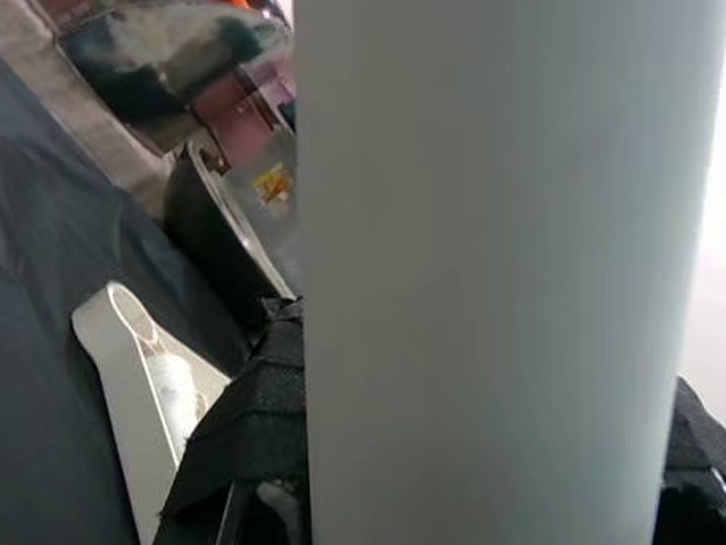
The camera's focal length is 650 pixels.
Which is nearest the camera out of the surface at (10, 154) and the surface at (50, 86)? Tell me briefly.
The surface at (10, 154) is nearer the lens.
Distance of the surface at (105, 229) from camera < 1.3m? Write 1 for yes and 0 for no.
1
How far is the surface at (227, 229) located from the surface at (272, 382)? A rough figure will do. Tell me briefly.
Around 0.77m, point to point.
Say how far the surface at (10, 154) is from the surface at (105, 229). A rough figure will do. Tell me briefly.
It's about 0.12m.
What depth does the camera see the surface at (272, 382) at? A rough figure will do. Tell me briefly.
0.07m from the camera.
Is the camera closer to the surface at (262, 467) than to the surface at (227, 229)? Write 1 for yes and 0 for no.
1
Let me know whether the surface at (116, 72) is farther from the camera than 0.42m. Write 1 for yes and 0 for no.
1
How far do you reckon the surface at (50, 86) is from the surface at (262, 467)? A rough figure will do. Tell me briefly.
They're about 0.97m apart.
